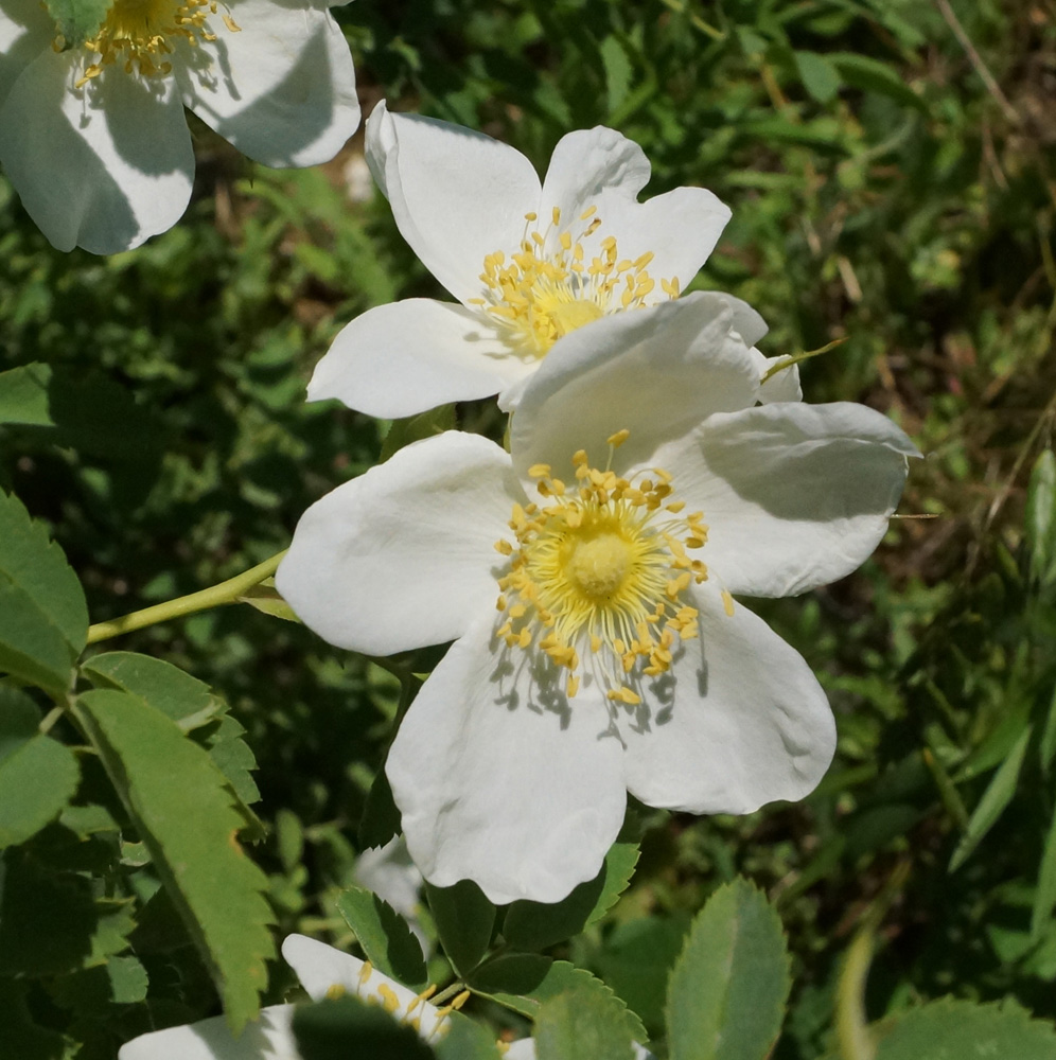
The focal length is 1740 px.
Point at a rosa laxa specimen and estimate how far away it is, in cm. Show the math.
Position in the image: (599, 596)
Endpoints: (398, 802), (785, 405)
Span in pixels = √((785 - 398)² + (802 - 405)²) = 554 px
Physical span ≈ 4.5 cm
Depth = focal length × physical span / span in pixels = 1740 × 4.5 / 554 = 14.1 cm
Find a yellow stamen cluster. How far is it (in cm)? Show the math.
Position in the image: (601, 575)
Endpoints: (608, 695), (614, 435)
Span in pixels = √((614 - 608)² + (695 - 435)²) = 260 px
Physical span ≈ 2.2 cm
Depth = focal length × physical span / span in pixels = 1740 × 2.2 / 260 = 14.7 cm
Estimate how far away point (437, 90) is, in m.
0.181
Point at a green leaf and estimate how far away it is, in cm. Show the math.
Position in the image: (189, 840)
Endpoints: (119, 693), (256, 1011)
Span in pixels = √((256 - 119)² + (1011 - 693)²) = 346 px
Physical span ≈ 2.3 cm
Depth = focal length × physical span / span in pixels = 1740 × 2.3 / 346 = 11.6 cm
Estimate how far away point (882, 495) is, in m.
0.139
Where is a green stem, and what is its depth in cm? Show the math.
Position in the image: (188, 602)
Endpoints: (88, 640), (285, 553)
Span in pixels = √((285 - 88)² + (640 - 553)²) = 215 px
Physical span ≈ 1.7 cm
Depth = focal length × physical span / span in pixels = 1740 × 1.7 / 215 = 13.8 cm
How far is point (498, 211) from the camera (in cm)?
15.4
